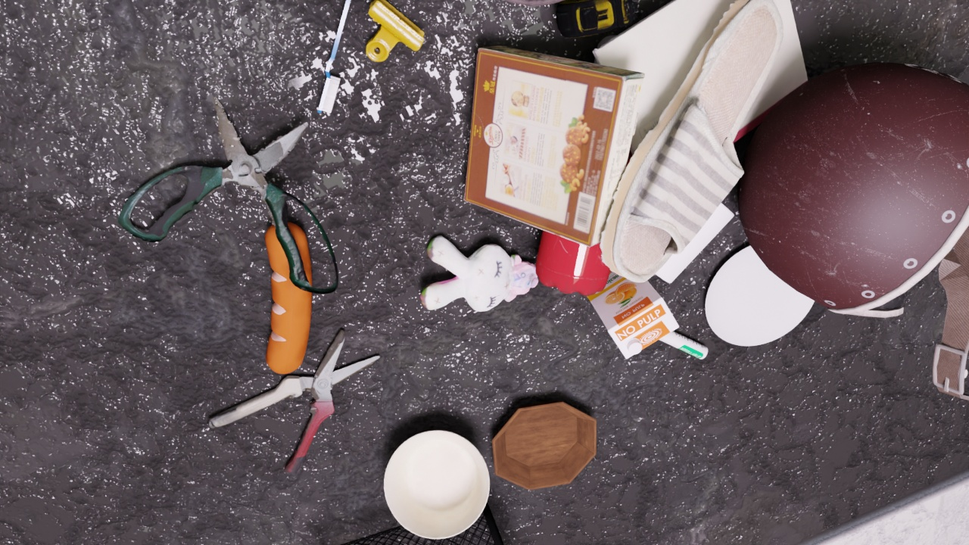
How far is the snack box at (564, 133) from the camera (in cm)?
60.9
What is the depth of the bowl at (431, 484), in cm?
78.3
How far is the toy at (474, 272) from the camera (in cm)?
71.0
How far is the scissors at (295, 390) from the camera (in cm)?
75.8
